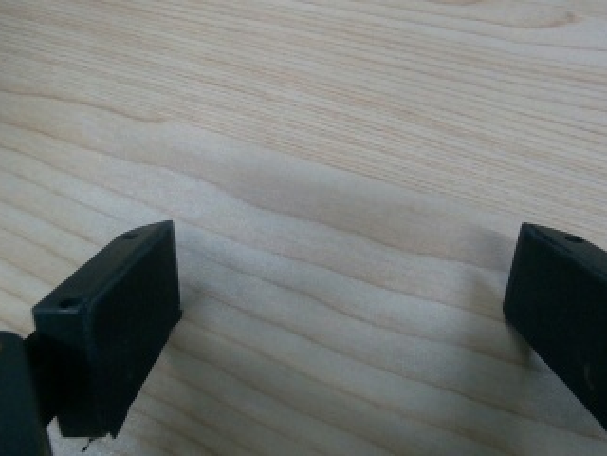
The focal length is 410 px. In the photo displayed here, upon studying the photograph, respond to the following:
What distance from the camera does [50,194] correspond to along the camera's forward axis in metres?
0.12

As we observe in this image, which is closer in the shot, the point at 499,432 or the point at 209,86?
the point at 499,432

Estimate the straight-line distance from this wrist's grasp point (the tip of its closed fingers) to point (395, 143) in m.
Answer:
0.04

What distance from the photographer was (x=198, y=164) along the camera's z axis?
0.12m

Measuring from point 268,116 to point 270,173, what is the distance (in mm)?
22

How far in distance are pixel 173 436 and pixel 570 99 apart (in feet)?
0.49

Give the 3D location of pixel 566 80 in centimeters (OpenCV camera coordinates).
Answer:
(8.7, -4.9, 13.6)

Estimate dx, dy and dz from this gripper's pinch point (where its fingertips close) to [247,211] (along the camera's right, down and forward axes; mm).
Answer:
(-24, -11, 1)

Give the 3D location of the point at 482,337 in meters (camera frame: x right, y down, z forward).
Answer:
(0.042, 0.026, 0.097)

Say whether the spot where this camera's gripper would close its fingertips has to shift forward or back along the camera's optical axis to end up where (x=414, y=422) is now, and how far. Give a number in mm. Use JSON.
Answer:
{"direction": "back", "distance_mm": 23}

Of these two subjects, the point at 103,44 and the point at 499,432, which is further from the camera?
the point at 103,44

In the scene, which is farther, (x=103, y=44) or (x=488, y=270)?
(x=103, y=44)

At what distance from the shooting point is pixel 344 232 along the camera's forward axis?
0.11m

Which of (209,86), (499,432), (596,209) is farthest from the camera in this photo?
(209,86)

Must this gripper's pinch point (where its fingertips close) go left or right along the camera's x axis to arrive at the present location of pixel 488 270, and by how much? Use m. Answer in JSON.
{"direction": "right", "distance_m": 0.039}

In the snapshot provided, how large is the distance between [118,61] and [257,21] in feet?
0.17

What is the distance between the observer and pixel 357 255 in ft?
0.35

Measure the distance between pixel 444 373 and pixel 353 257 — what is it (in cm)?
3.5

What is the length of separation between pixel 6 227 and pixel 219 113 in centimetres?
6.8

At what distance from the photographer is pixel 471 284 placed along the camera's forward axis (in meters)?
0.10

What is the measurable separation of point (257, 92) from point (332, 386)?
0.304ft

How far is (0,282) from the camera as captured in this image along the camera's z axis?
104mm

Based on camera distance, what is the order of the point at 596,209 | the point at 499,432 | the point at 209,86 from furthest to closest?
the point at 209,86 > the point at 596,209 > the point at 499,432

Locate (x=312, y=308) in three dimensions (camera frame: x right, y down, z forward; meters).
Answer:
(0.002, 0.020, 0.101)

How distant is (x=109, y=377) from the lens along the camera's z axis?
64 millimetres

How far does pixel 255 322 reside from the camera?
9.9cm

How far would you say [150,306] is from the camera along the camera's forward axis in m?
0.08
